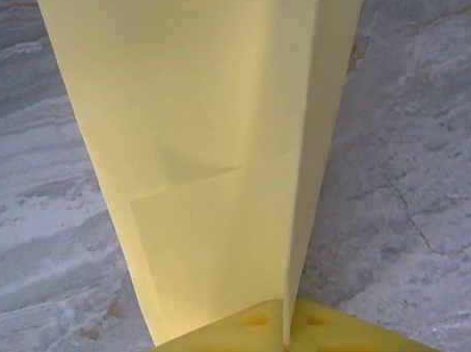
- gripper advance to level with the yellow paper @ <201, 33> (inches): 1.3
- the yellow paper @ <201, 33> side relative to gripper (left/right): left
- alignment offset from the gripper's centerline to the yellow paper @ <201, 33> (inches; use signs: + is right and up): [-0.8, 2.3]
